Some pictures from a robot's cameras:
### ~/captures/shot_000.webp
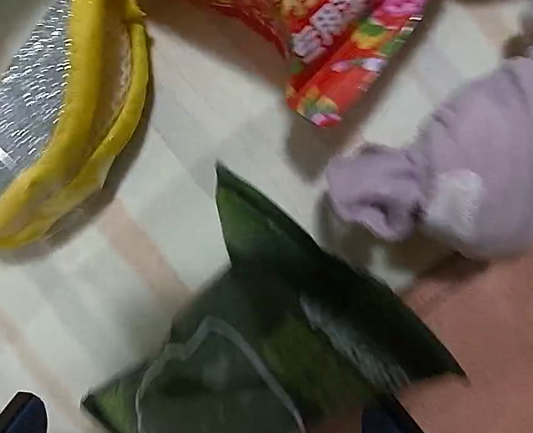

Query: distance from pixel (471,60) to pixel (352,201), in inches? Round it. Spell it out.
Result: Three inches
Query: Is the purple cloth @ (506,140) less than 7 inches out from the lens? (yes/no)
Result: Yes
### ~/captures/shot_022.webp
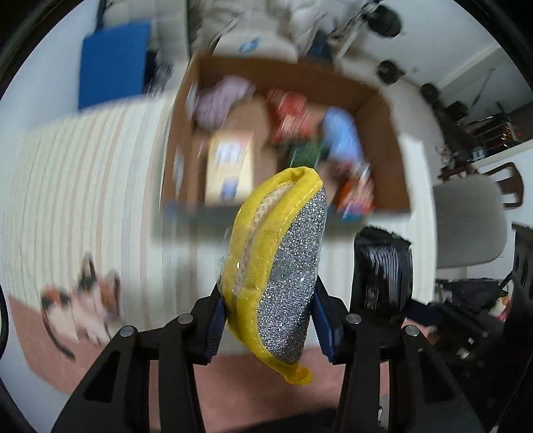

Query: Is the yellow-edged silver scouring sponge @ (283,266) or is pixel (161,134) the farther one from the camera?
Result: Pixel (161,134)
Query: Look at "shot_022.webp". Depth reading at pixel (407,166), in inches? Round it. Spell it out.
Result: Seventeen inches
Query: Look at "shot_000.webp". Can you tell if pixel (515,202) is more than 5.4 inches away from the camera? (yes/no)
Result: No
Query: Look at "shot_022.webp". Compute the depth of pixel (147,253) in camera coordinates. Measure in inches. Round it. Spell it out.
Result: Eleven inches
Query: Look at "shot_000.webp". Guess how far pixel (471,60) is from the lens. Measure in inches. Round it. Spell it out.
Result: Four inches
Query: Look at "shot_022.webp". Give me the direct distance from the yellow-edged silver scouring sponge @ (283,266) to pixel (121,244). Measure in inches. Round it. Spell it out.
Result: Twelve inches
